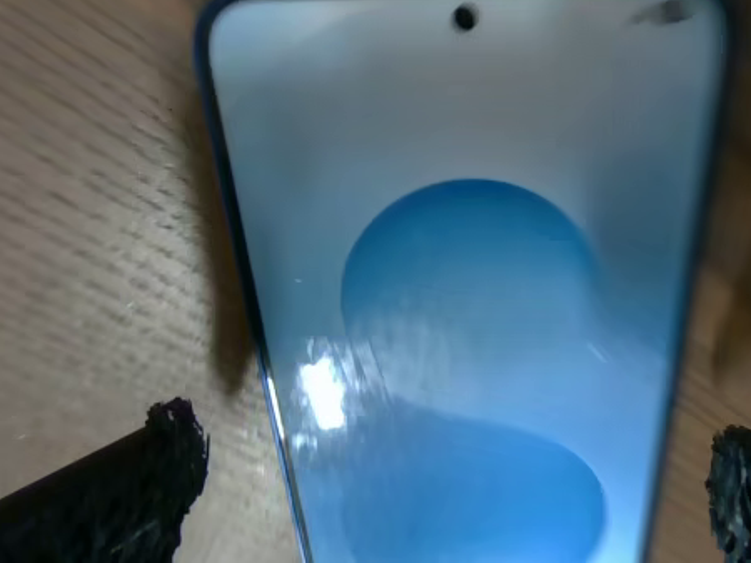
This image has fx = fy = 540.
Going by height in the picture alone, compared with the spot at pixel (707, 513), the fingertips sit higher.
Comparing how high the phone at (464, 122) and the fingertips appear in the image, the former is higher.
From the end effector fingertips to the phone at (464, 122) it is 5.7 centimetres.
